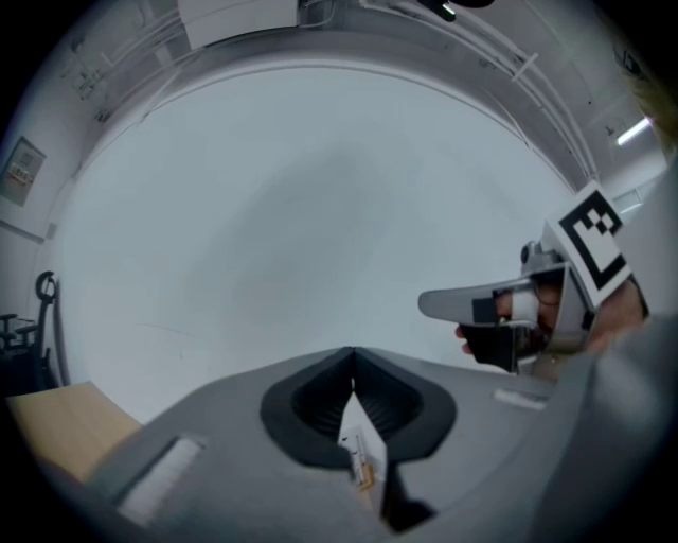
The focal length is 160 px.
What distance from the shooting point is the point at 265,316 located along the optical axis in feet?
0.81

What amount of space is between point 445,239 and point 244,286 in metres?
0.42

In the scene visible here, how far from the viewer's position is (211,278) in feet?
0.80

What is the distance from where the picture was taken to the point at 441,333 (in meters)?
0.29

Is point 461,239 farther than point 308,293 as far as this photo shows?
Yes

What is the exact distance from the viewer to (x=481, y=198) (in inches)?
14.64

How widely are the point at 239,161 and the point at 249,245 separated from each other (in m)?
0.22

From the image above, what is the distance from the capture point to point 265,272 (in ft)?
0.86

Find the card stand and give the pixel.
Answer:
(360, 447)

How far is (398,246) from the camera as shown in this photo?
302 millimetres

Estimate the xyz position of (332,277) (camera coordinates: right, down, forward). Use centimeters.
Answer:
(-2.2, 1.3, 27.5)

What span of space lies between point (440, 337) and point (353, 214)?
0.30 metres

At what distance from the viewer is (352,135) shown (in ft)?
1.12

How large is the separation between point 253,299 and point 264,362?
10.9 cm

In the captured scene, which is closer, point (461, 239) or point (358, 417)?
point (358, 417)

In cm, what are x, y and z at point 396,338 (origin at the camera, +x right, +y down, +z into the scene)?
(9.5, 12.7, 27.2)

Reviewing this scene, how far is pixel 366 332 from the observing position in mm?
267
